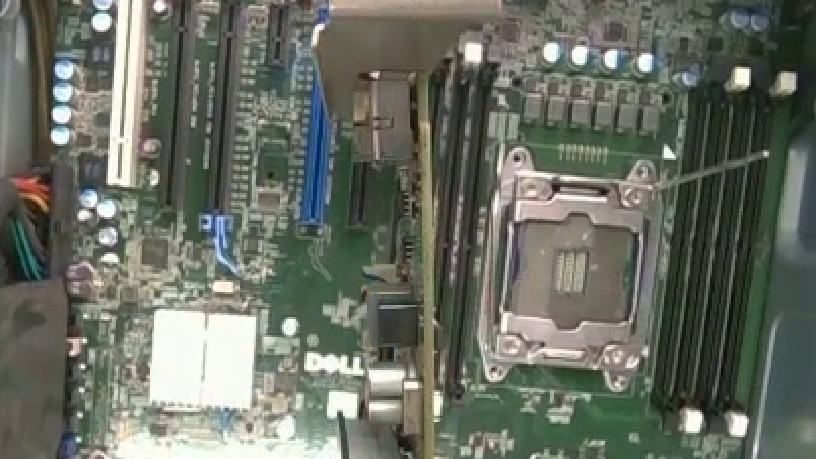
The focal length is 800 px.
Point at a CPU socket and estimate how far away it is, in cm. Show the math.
Pixel: (573, 238)
Opposite edges: (558, 365), (579, 178)
Size in pixels = √((579 − 558)² + (365 − 178)²) = 188 px
Real size ≈ 8.3 cm
Depth = focal length × real size / size in pixels = 800 × 8.3 / 188 = 35.3 cm
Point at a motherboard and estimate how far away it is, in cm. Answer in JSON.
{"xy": [614, 116], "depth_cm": 34.7}
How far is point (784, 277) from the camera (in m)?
0.35
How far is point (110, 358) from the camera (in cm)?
35.1
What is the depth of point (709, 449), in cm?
36.5
